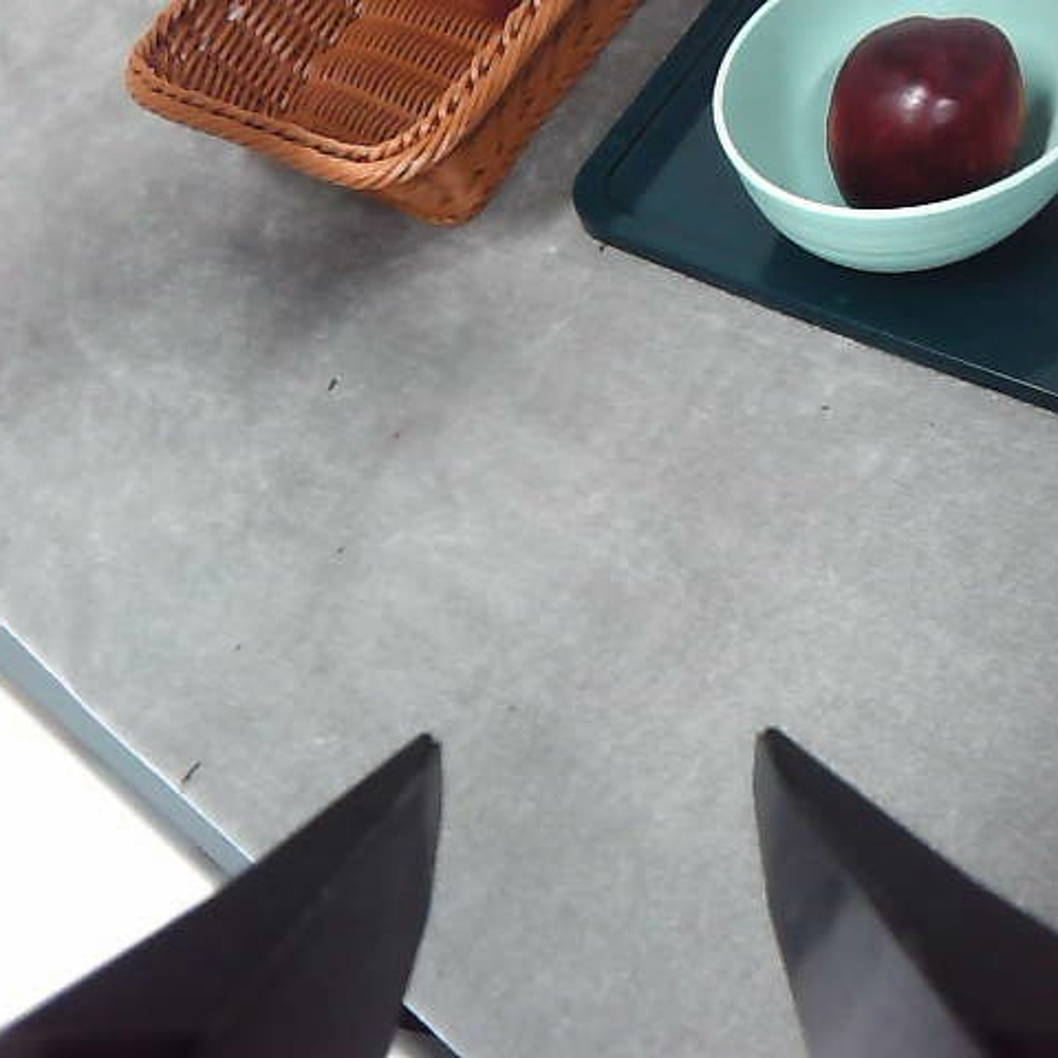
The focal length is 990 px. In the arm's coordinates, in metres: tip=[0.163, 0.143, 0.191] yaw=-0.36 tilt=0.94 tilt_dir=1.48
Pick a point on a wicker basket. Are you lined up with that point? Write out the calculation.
Wicker basket: at (402, 100)
Where the gripper would land if it went straight down: (812, 947)
Error right in the image ≈ -0.144 m
Error up in the image ≈ 0.359 m
Image right, in the arm's axes = (cos(yaw), sin(yaw)) = (cos(-0.36), sin(-0.36)) = (0.936, -0.352)
Image up, in the arm's axes = (-sin(yaw), cos(yaw)) = (0.352, 0.936)
Move = error right × image right + error up × image up = -0.144 × (0.936, -0.352) + 0.359 × (0.352, 0.936) = (-0.008, 0.387) m
Target = tip + move = (0.163, 0.143) + (-0.008, 0.387) = (0.155, 0.530) m
Distance to move = √((-0.008)² + 0.387²) = 0.387 m
Lined up (within 0.02 m)? 0.387 ≥ 0.02, so no
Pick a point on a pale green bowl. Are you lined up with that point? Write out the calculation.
Pale green bowl: at (783, 60)
Where the gripper would land if it went straight down: (812, 947)
Error right in the image ≈ 0.028 m (measured in the arm's xy plane; from this camera angle, the point appears left of the landing spot)
Error up in the image ≈ 0.282 m
Image right, in the arm's axes = (cos(yaw), sin(yaw)) = (cos(-0.36), sin(-0.36)) = (0.936, -0.352)
Image up, in the arm's axes = (-sin(yaw), cos(yaw)) = (0.352, 0.936)
Move = error right × image right + error up × image up = 0.028 × (0.936, -0.352) + 0.282 × (0.352, 0.936) = (0.125, 0.254) m
Target = tip + move = (0.163, 0.143) + (0.125, 0.254) = (0.288, 0.397) m
Distance to move = √(0.125² + 0.254²) = 0.283 m
Lined up (within 0.02 m)? 0.283 ≥ 0.02, so no
